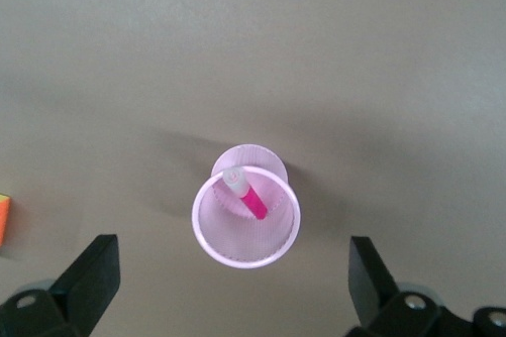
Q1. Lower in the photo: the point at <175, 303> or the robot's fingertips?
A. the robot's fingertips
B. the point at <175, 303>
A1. B

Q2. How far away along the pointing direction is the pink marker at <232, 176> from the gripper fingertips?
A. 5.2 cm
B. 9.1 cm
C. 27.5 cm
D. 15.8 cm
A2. D

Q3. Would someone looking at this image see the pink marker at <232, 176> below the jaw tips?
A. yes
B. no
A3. B

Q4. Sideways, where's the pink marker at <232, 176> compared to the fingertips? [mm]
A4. 12 mm to the left

